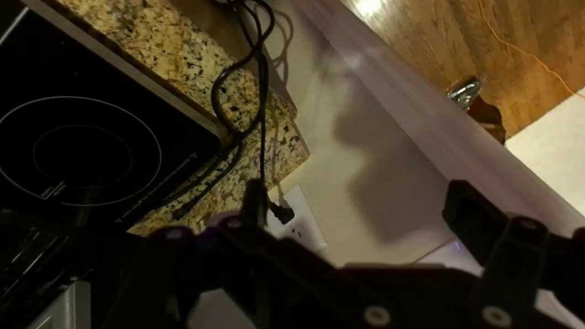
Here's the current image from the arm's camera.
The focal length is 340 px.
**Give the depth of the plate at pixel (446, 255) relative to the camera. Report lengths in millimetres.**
The plate at pixel (446, 255) sits about 364 mm away.

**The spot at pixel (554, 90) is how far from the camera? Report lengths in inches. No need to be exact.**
Close to 96 in.

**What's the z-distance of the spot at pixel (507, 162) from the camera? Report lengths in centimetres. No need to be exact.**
36 cm, roughly.

